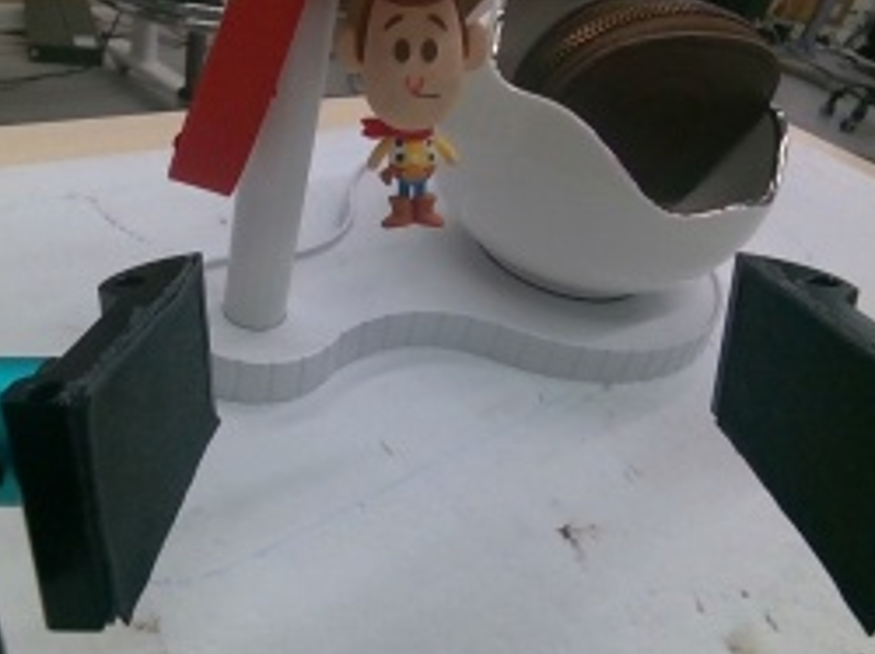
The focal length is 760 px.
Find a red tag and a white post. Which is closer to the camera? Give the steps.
Red tag: at (222, 152), depth ≈ 18.7 cm
White post: at (271, 183), depth ≈ 21.6 cm
Compare the depths: 18.7 < 21.6
Closer to the camera: red tag
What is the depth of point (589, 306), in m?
0.299
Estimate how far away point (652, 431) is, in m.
0.267
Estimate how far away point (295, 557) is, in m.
0.192
